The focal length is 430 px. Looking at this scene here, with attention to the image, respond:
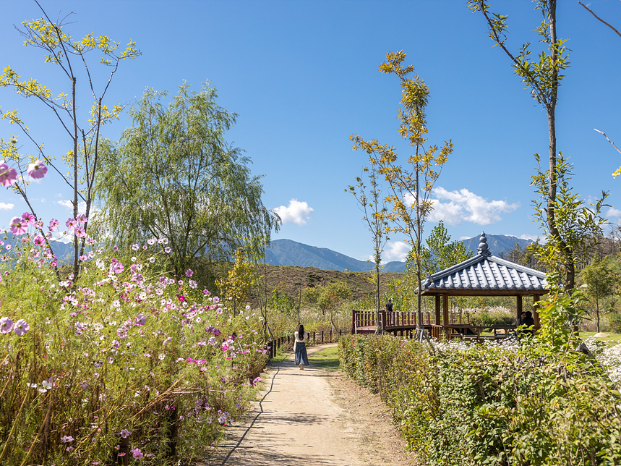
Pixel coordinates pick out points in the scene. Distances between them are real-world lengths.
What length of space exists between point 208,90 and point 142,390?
461 inches

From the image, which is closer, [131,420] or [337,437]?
[131,420]

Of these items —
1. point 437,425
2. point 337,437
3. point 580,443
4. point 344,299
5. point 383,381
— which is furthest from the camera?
point 344,299

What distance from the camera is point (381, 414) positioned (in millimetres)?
6887

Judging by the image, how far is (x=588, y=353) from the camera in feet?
13.0

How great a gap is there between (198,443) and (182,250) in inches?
323

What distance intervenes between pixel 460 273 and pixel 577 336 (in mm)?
7584

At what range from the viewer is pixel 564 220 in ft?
13.3

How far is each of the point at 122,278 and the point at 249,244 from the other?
8.76m

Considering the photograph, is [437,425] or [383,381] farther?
[383,381]

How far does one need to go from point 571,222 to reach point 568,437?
2412 mm

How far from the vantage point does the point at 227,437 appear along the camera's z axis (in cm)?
531

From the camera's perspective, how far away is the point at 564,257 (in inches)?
157

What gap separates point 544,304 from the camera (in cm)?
393

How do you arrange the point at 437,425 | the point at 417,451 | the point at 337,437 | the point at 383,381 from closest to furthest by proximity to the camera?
1. the point at 437,425
2. the point at 417,451
3. the point at 337,437
4. the point at 383,381

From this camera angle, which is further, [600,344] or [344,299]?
[344,299]

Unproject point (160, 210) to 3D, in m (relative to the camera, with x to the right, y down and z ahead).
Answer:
(-4.22, -0.62, 12.04)

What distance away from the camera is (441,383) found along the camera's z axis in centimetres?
387

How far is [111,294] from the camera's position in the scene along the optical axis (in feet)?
11.4

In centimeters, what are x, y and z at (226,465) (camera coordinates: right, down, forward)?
(-83, 230, 426)

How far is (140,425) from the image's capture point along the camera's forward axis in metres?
3.24

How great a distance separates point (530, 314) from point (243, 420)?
27.2 feet

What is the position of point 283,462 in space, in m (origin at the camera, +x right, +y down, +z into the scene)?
(-0.29, 2.38, 4.47)
